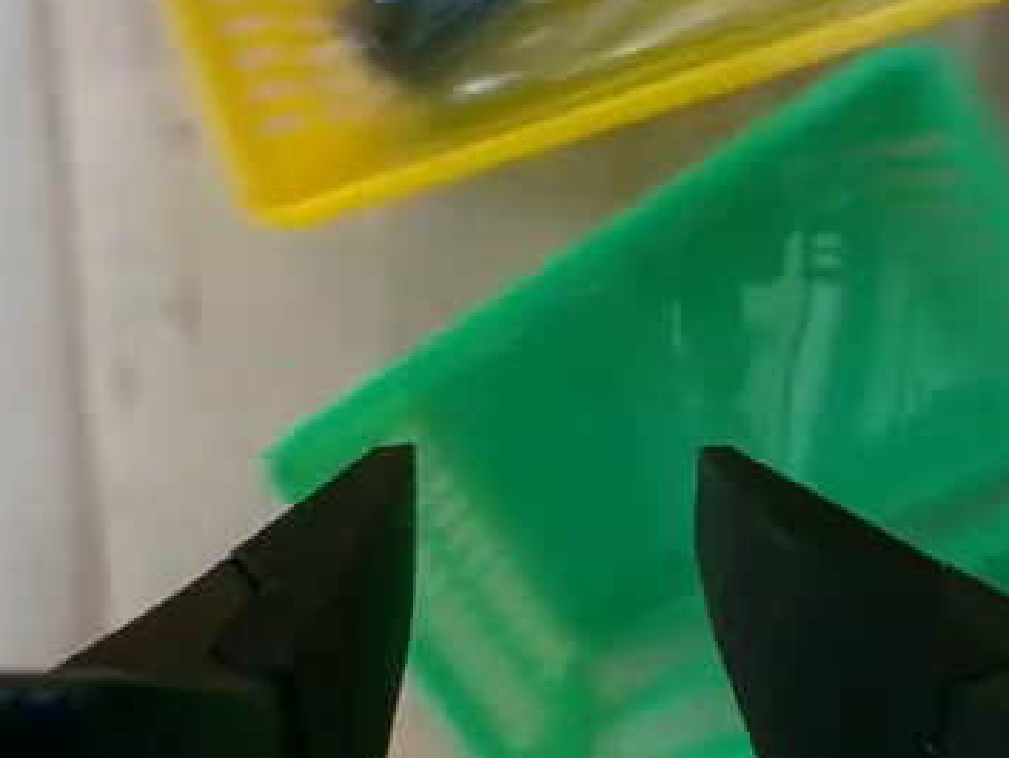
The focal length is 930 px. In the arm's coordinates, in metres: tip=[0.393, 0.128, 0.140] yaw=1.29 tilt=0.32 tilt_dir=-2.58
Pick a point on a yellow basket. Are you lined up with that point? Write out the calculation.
Yellow basket: at (334, 143)
Where the gripper would land: (647, 354)
Error right in the image ≈ -0.063 m
Error up in the image ≈ 0.049 m
Image right, in the arm's axes = (cos(yaw), sin(yaw)) = (cos(1.29), sin(1.29)) = (0.277, 0.961)
Image up, in the arm's axes = (-sin(yaw), cos(yaw)) = (-0.961, 0.277)
Move = error right * image right + error up * image up = -0.063 * (0.277, 0.961) + 0.049 * (-0.961, 0.277) = (-0.065, -0.047) m
New position = tip + move = (0.393, 0.128) + (-0.065, -0.047) = (0.328, 0.081) m
Distance to move = sqrt((-0.065)^2 + (-0.047)^2) = 0.080 m
Lined up (within 0.02 m)? 0.080 >= 0.02, so no
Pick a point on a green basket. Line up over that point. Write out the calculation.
Green basket: at (833, 314)
Where the gripper would land: (647, 354)
Error right in the image ≈ 0.043 m
Error up in the image ≈ 0.010 m
Image right, in the arm's axes = (cos(yaw), sin(yaw)) = (cos(1.29), sin(1.29)) = (0.277, 0.961)
Image up, in the arm's axes = (-sin(yaw), cos(yaw)) = (-0.961, 0.277)
Move = error right * image right + error up * image up = 0.043 * (0.277, 0.961) + 0.010 * (-0.961, 0.277) = (0.002, 0.044) m
New position = tip + move = (0.393, 0.128) + (0.002, 0.044) = (0.395, 0.172) m
Distance to move = sqrt(0.002^2 + 0.044^2) = 0.044 m
Lined up already (within 0.02 m)? 0.044 >= 0.02, so no
